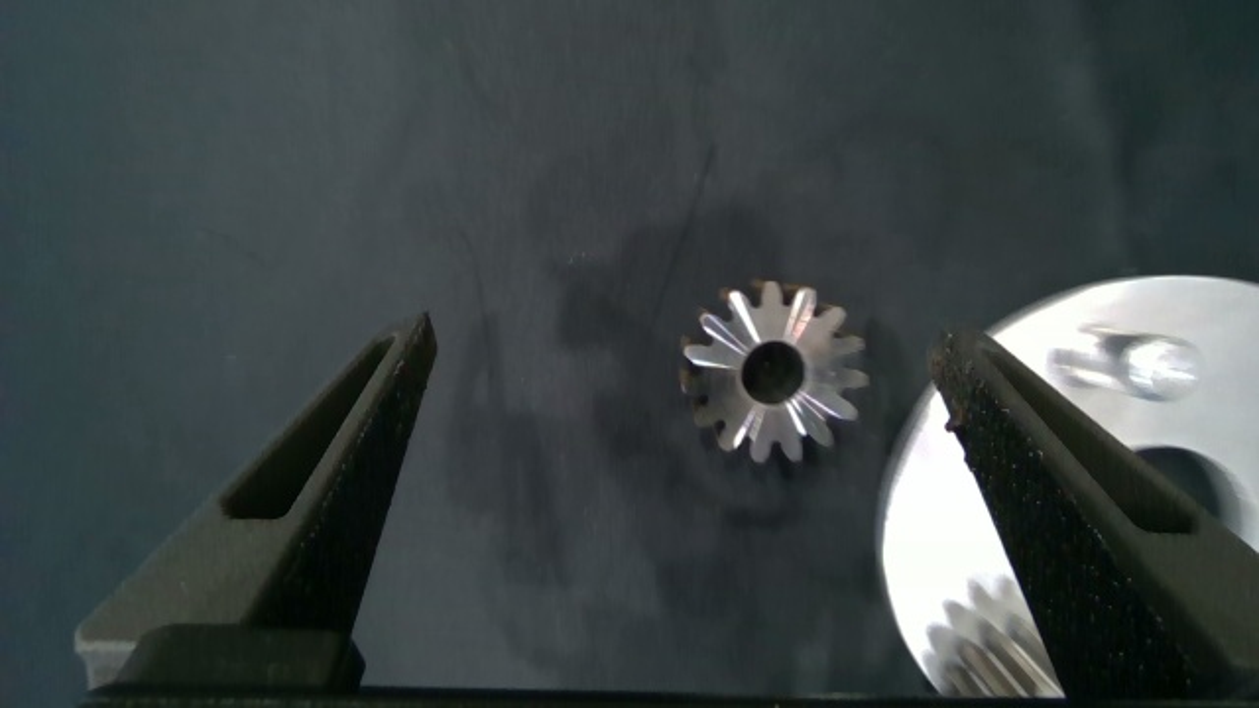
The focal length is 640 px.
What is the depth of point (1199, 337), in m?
0.16
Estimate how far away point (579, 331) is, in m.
0.17
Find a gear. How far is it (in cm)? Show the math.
Position in the image: (768, 380)
Endpoints: (769, 282), (778, 443)
Apparent span = √((778 − 769)² + (443 − 282)²) = 161 px
Physical span ≈ 3.8 cm
Distance = focal length × physical span ÷ apparent span = 640 × 3.8 ÷ 161 = 15.1 cm
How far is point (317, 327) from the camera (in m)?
0.18
